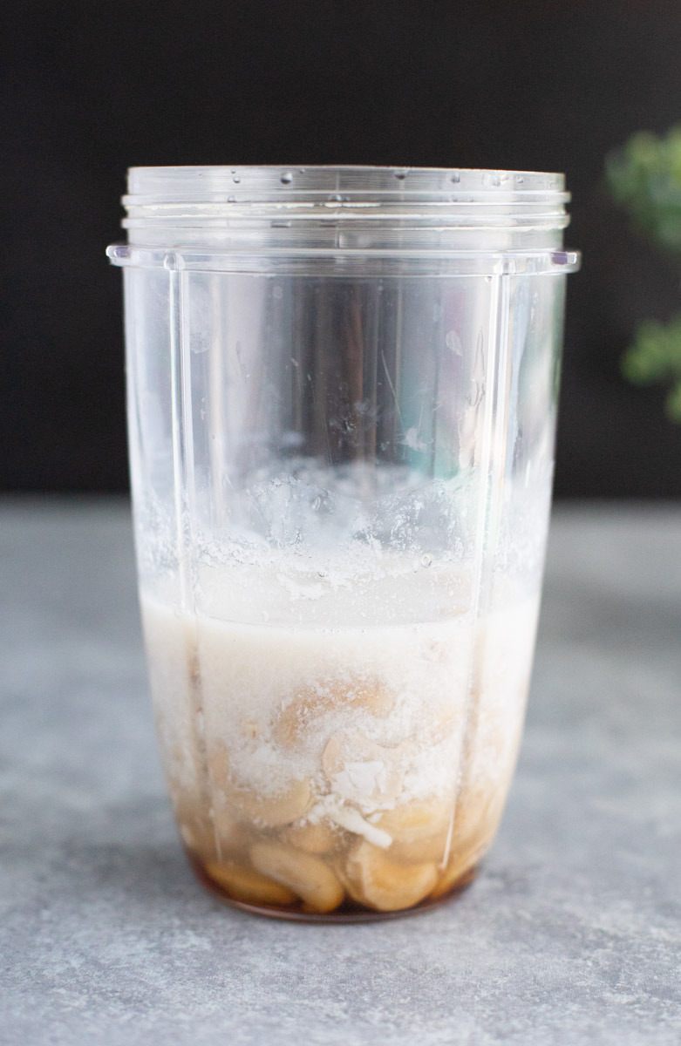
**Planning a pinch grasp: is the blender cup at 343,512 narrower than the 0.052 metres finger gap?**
No

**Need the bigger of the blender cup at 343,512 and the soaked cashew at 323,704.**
The blender cup

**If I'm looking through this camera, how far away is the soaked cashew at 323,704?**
0.387 metres

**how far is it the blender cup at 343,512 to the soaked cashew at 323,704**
0.040 metres

